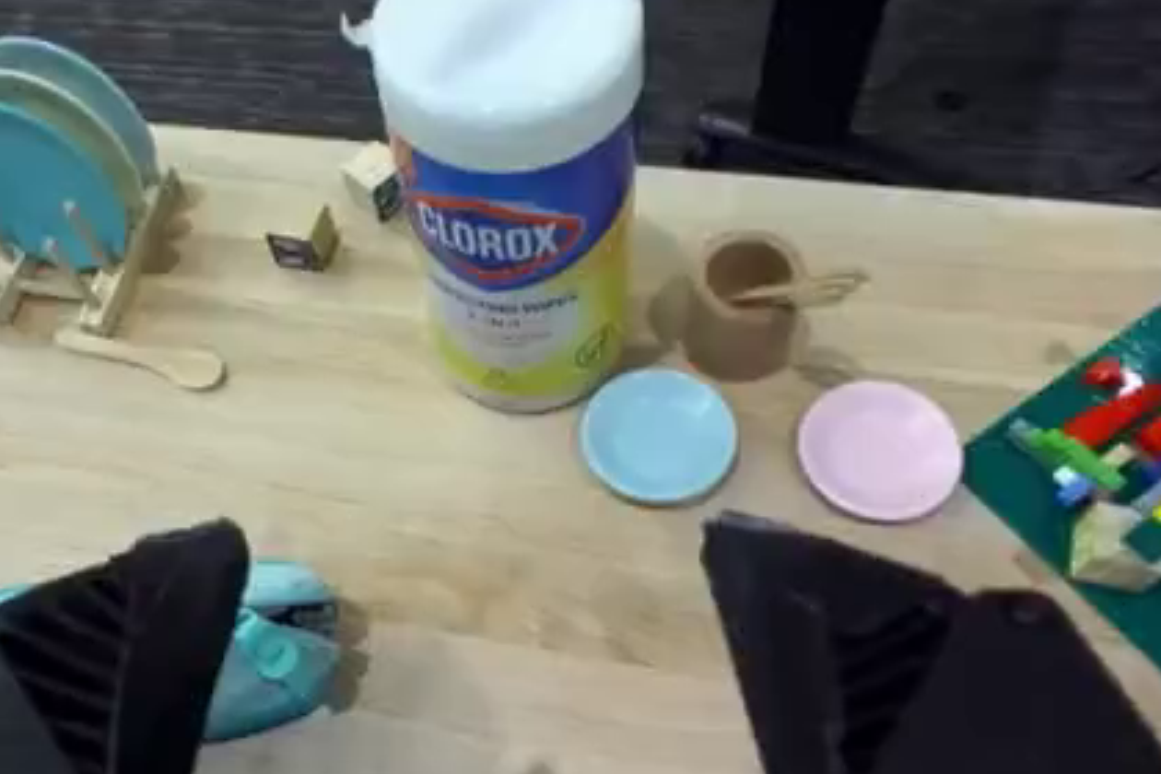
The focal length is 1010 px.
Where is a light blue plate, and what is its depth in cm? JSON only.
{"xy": [656, 427], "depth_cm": 52.9}
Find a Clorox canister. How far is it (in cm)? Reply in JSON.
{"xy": [507, 64], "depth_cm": 37.8}
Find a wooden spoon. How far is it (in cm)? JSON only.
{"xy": [183, 363], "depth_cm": 58.8}
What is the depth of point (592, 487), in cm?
53.0
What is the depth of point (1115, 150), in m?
1.688
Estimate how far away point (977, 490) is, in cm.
50.8
